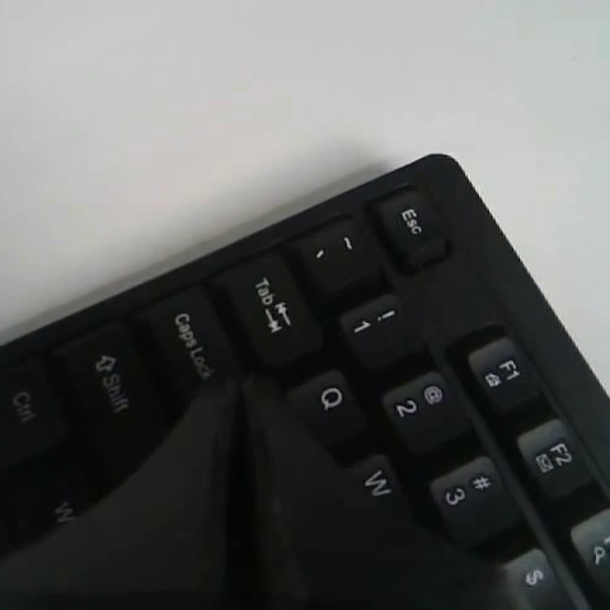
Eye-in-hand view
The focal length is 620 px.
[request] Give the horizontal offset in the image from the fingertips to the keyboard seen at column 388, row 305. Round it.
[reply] 3 centimetres to the right or so.
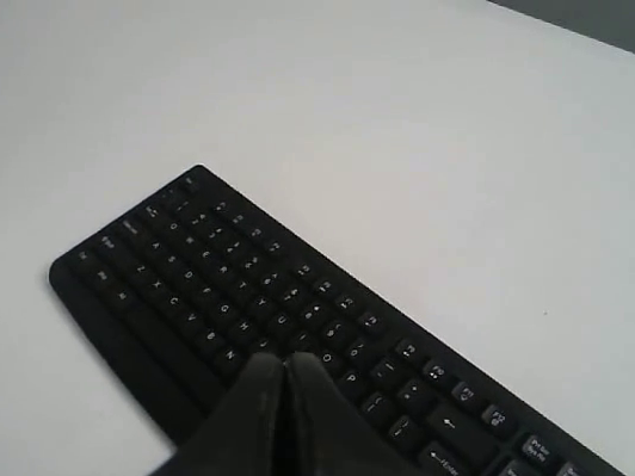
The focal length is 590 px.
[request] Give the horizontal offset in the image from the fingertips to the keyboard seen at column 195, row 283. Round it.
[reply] 5 centimetres to the left or so.
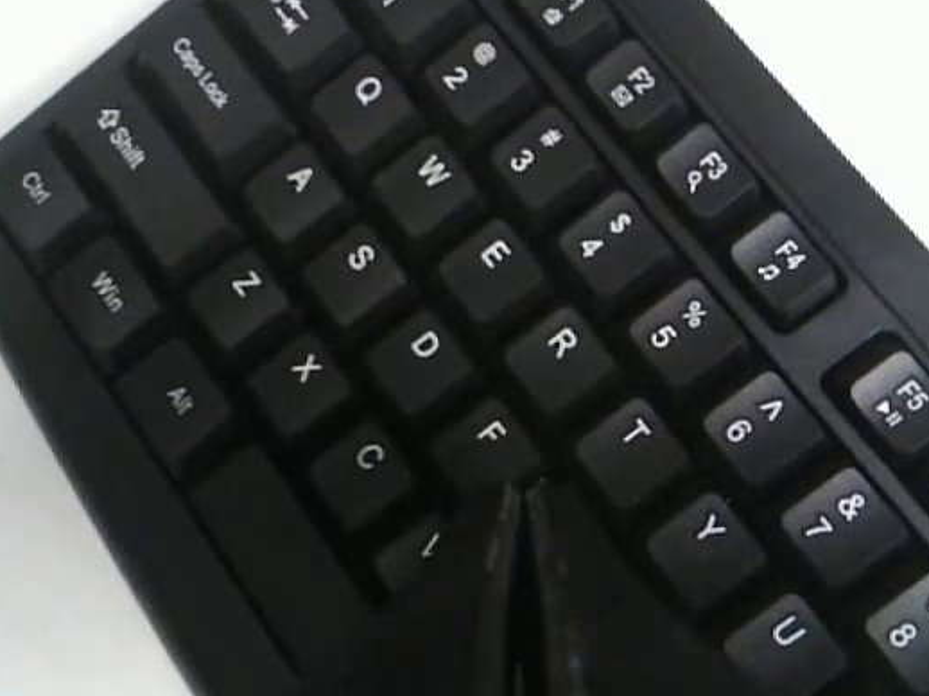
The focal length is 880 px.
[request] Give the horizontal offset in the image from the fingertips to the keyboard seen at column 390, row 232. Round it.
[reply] 2 centimetres to the left or so.
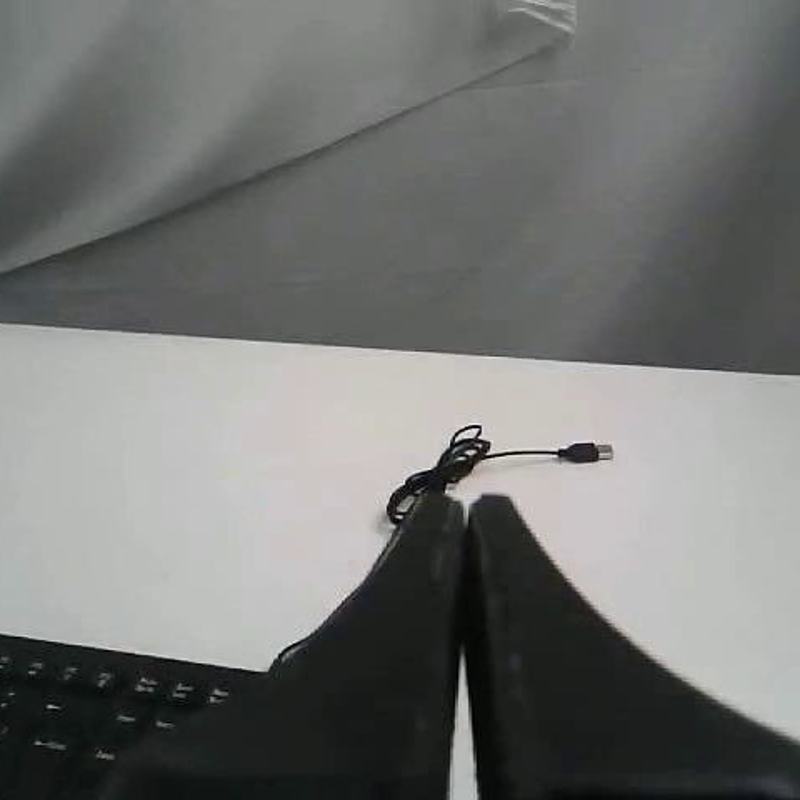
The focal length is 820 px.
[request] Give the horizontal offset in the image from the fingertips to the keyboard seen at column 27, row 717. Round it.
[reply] 20 centimetres to the left or so.
